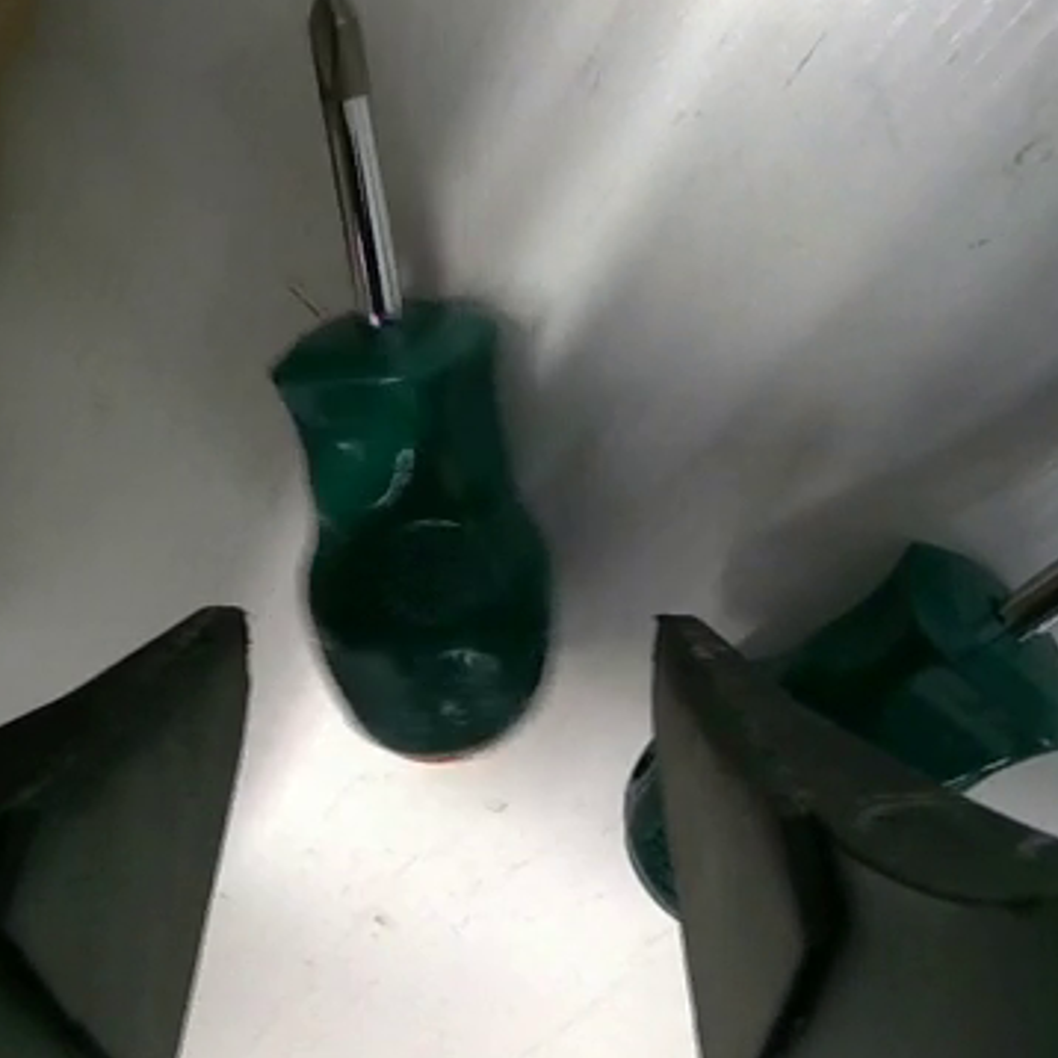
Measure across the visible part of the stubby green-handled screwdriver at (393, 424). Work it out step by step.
Real size ≈ 9.3 cm
Edge pixels: (310, 40), (465, 751)
Size in pixels = √((465 - 310)² + (751 - 40)²) = 728 px
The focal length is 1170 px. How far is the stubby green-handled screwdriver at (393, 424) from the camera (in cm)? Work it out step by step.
Distance = focal length × real size / size in pixels = 1170 × 9.3 / 728 = 14.9 cm
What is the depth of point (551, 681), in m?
0.187
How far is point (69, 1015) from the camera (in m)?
0.089
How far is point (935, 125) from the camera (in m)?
0.120
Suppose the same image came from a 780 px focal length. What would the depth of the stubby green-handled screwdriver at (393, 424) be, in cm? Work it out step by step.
Distance = focal length × real size / size in pixels = 780 × 9.3 / 728 = 10.0 cm
